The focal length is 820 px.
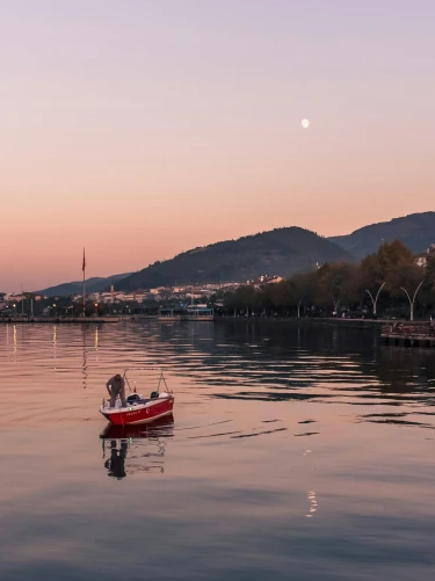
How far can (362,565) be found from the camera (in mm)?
21502

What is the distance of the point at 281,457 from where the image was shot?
3783 cm

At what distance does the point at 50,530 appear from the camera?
82.6ft

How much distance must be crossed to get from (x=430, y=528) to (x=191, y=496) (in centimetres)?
866

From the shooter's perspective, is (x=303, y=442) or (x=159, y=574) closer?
(x=159, y=574)

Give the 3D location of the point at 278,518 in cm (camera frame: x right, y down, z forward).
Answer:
(200, 743, 2657)

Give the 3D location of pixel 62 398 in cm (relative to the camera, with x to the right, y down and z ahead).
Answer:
(-1196, 833, 6304)

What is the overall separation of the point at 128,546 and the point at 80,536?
76.6 inches

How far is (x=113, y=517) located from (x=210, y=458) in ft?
37.2

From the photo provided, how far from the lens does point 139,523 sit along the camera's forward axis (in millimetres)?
25936

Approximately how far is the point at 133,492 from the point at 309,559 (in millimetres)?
10309

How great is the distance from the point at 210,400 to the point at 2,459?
2529 cm

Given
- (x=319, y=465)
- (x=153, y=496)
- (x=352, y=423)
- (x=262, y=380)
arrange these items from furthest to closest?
1. (x=262, y=380)
2. (x=352, y=423)
3. (x=319, y=465)
4. (x=153, y=496)

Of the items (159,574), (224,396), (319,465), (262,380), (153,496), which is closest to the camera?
(159,574)

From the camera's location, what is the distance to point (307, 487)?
3123 cm

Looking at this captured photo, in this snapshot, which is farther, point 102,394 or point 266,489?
point 102,394

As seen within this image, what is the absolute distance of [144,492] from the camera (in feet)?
101

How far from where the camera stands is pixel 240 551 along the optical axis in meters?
22.9

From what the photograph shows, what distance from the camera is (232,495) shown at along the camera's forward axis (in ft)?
97.6

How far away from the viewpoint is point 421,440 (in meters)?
42.4

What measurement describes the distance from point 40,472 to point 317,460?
40.3ft

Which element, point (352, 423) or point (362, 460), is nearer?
point (362, 460)

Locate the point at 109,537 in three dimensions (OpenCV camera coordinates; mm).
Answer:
(-3218, 7380, 24316)
